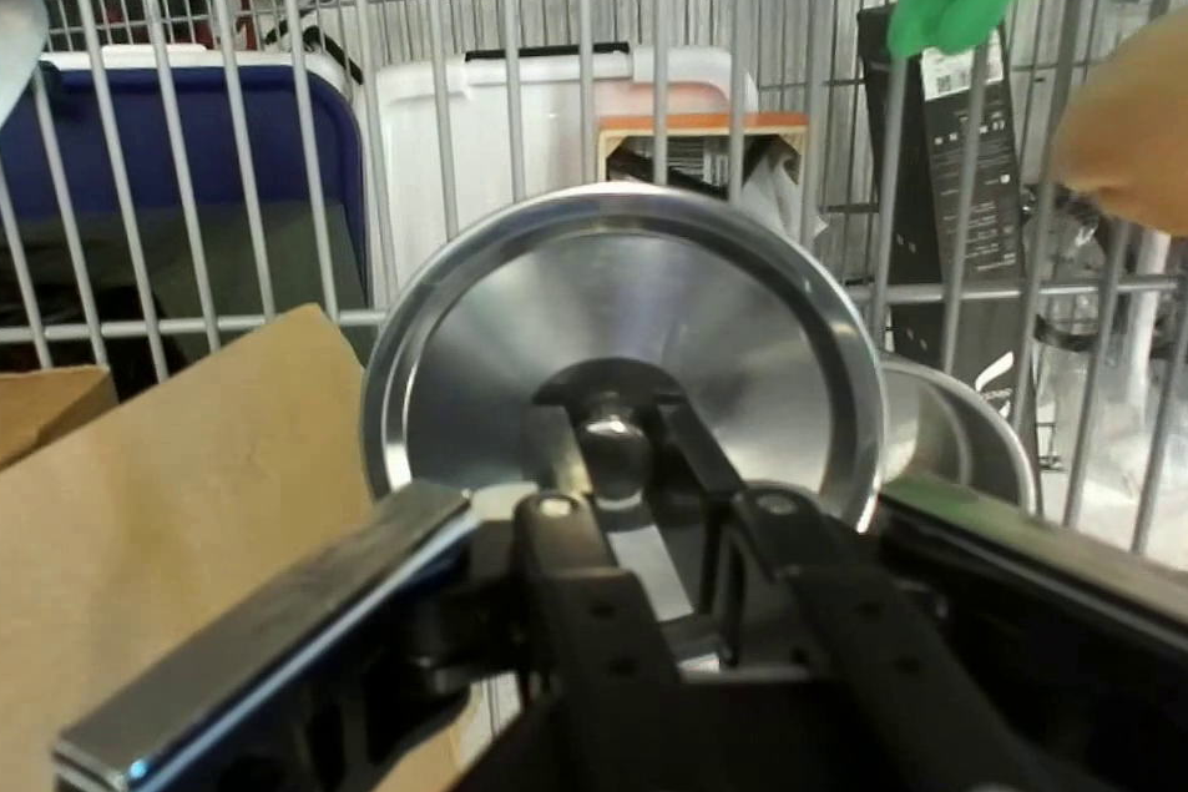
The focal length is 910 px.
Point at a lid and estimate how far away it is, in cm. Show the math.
Location: (635, 272)
Opposite edges: (384, 331), (877, 361)
Apparent size = √((877 − 384)² + (361 − 331)²) = 494 px
Actual size ≈ 9.5 cm
Depth = focal length × actual size ÷ apparent size = 910 × 9.5 ÷ 494 = 17.5 cm
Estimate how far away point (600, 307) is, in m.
0.177
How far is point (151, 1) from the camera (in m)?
0.255
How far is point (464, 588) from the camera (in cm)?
11.2
